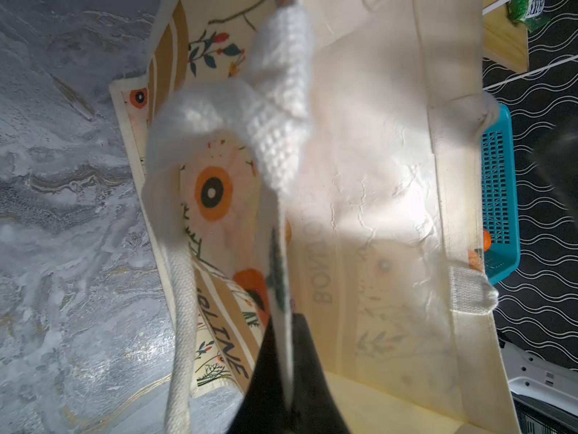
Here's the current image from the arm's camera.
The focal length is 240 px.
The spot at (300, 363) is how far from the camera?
2.9 in
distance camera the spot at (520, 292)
24.3 in
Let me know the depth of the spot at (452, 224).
8.5 in
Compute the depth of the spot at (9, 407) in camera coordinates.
9.5 in
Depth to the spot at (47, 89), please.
9.5 in
